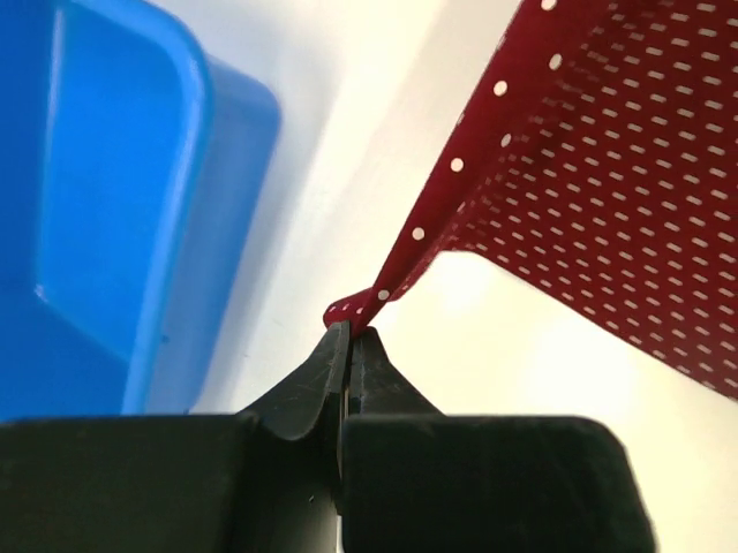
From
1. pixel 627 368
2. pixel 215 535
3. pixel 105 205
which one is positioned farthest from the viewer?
pixel 105 205

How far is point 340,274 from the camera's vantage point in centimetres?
36.5

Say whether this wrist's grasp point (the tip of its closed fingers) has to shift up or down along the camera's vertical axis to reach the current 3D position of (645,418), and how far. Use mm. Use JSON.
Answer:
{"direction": "down", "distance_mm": 77}

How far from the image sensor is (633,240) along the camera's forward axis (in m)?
0.273

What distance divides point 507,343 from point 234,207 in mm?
226

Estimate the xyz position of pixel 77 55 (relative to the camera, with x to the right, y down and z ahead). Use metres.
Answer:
(-0.268, -0.207, 0.407)

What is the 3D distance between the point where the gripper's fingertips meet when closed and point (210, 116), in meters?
0.171

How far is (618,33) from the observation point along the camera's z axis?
9.61 inches

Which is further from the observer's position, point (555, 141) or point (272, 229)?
point (272, 229)

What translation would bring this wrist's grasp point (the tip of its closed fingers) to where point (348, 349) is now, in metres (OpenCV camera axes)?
(0.000, 0.001, -0.032)

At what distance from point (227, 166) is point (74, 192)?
27.6 centimetres

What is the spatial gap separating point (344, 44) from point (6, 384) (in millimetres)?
476

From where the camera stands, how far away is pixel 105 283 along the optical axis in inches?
19.53

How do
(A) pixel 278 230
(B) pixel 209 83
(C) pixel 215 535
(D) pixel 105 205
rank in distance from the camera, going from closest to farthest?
(C) pixel 215 535 → (B) pixel 209 83 → (A) pixel 278 230 → (D) pixel 105 205

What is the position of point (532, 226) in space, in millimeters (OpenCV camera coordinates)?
(105, -37, 295)

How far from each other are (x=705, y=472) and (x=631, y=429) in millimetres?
52

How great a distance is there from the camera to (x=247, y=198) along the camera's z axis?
35.4 cm

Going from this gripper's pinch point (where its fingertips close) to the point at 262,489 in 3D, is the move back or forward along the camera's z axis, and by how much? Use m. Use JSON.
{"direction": "back", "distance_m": 0.106}

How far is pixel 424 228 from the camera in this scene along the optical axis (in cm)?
12.5

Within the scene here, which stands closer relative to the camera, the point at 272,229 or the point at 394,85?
the point at 394,85

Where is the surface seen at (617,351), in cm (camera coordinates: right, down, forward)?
(16.4, 4.6, 29.9)

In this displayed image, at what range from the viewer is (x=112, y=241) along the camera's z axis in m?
0.473

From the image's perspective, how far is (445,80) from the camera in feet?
0.966

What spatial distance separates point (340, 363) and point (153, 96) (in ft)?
1.285

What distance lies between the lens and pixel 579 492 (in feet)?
0.100

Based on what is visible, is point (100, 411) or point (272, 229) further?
point (100, 411)

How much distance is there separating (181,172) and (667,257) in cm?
29.0
